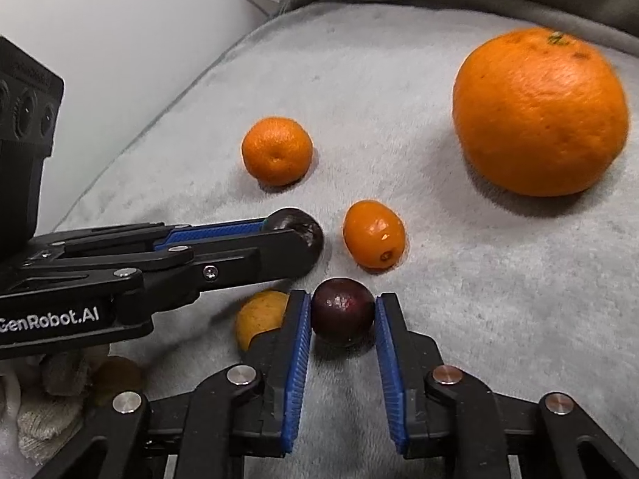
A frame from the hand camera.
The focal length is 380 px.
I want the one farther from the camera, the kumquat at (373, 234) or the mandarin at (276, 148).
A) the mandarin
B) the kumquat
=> A
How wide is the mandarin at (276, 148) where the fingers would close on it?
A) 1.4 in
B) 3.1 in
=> A
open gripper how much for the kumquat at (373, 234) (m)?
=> 0.024 m
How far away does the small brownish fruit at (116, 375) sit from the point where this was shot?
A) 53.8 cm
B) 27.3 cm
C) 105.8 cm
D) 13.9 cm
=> D
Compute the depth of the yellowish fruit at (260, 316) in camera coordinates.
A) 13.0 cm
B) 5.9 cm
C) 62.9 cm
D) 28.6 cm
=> A
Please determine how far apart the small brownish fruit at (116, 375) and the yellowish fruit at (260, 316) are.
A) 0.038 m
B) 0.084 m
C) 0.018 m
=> B
